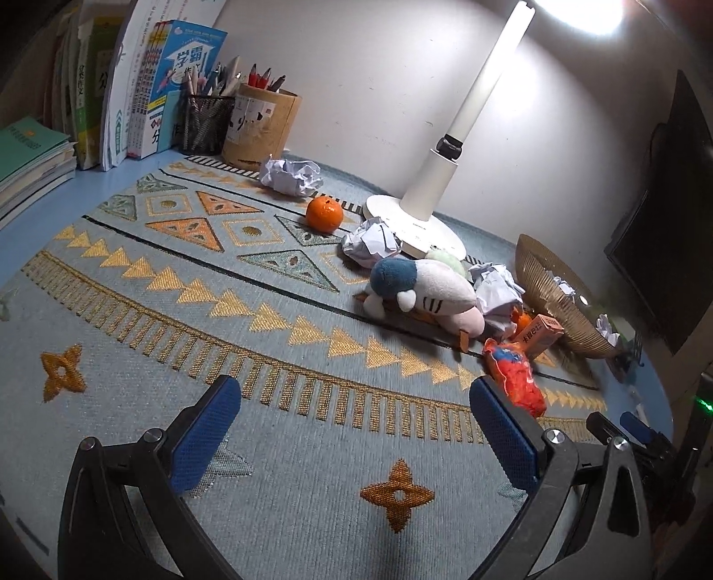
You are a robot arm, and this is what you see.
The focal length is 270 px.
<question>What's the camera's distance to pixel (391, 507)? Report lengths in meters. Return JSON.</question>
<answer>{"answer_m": 0.111}</answer>
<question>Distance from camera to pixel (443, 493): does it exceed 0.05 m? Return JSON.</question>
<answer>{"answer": true}</answer>
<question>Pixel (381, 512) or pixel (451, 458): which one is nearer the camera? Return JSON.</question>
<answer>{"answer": "pixel (381, 512)"}</answer>
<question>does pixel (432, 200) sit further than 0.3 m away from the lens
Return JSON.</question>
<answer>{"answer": true}</answer>
